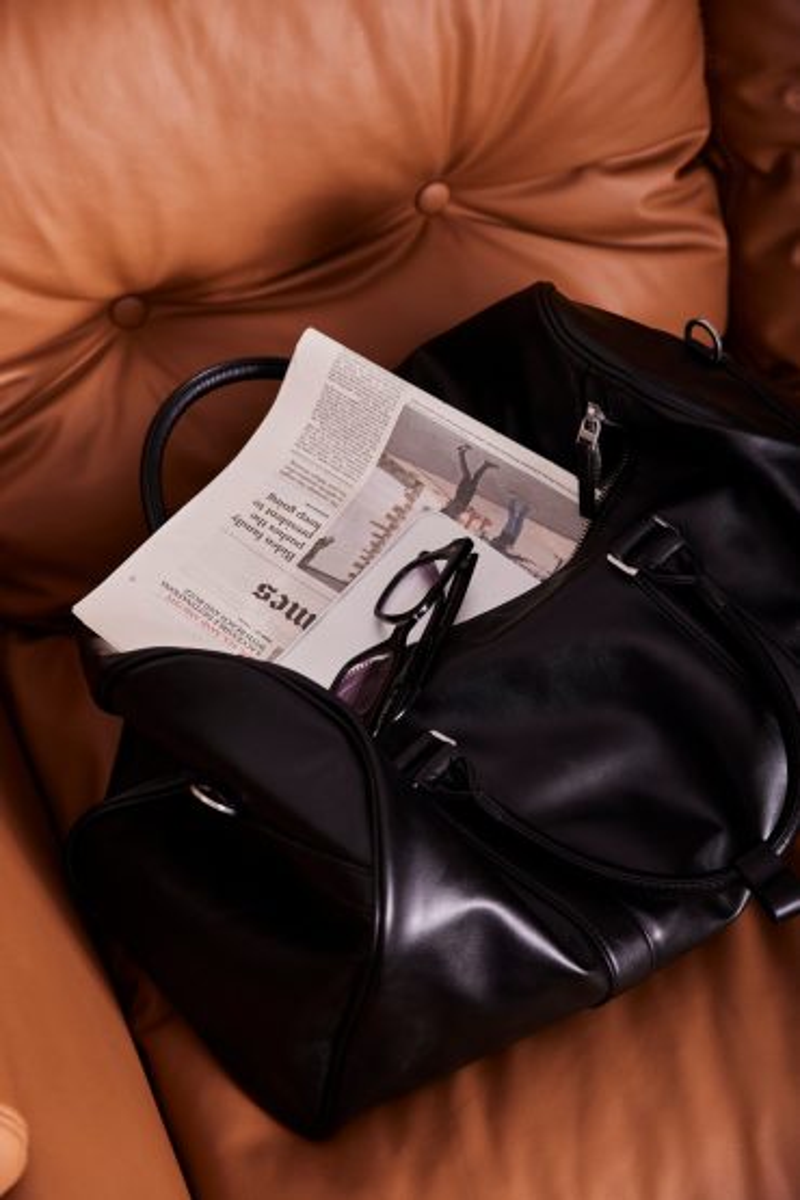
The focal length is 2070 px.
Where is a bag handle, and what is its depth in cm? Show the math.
Pixel: (176, 414)
Edges: (139, 487), (254, 357)
Span in pixels = √((254 − 139)² + (487 − 357)²) = 174 px
Actual span ≈ 11.7 cm
Distance = focal length × actual span / span in pixels = 2070 × 11.7 / 174 = 139.2 cm
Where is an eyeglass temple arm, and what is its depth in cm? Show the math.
Pixel: (427, 647)
Edges: (377, 734), (476, 554)
Span in pixels = √((476 − 377)² + (734 − 554)²) = 205 px
Actual span ≈ 13.2 cm
Distance = focal length × actual span / span in pixels = 2070 × 13.2 / 205 = 133.3 cm
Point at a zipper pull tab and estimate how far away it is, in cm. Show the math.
Pixel: (589, 459)
Edges: (587, 515), (591, 401)
Span in pixels = √((591 − 587)² + (515 − 401)²) = 114 px
Actual span ≈ 7.7 cm
Distance = focal length × actual span / span in pixels = 2070 × 7.7 / 114 = 139.8 cm
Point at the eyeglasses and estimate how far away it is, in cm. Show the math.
Pixel: (403, 610)
Edges: (362, 718), (461, 539)
Span in pixels = √((461 − 362)² + (718 − 539)²) = 205 px
Actual span ≈ 13.4 cm
Distance = focal length × actual span / span in pixels = 2070 × 13.4 / 205 = 135.3 cm
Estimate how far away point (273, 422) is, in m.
1.446
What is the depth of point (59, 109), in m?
1.347
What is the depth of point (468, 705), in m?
1.317
